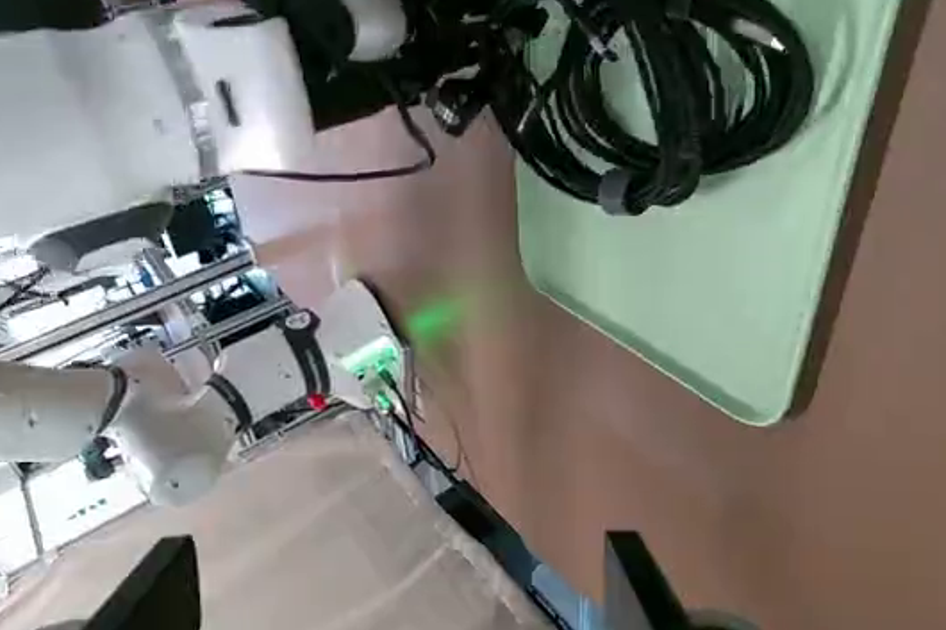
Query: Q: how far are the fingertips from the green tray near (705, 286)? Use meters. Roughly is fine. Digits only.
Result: 0.38
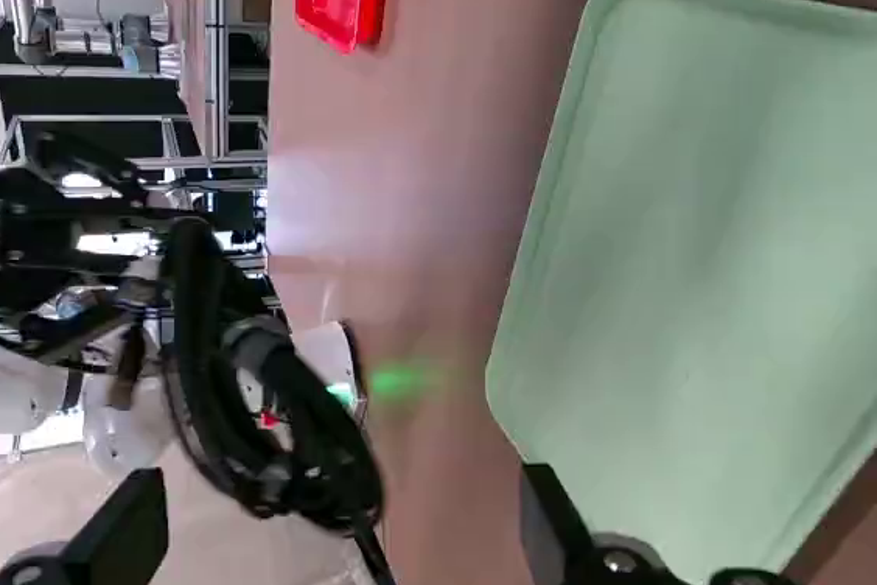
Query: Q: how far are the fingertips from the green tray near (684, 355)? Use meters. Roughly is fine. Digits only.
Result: 0.29
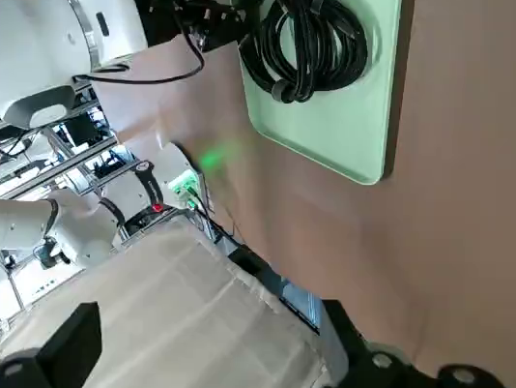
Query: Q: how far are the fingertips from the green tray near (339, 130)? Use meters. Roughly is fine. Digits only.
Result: 0.42
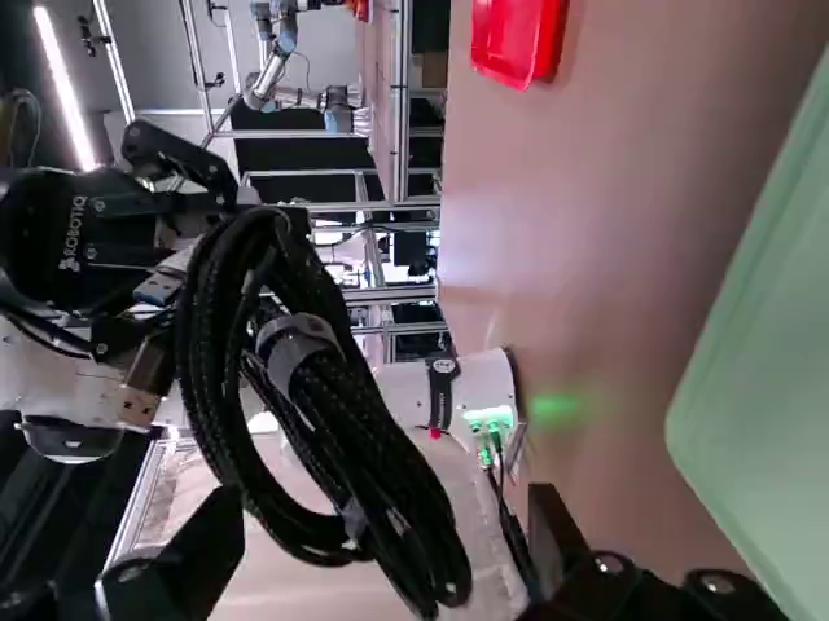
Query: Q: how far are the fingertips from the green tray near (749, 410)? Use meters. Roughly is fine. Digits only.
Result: 0.33
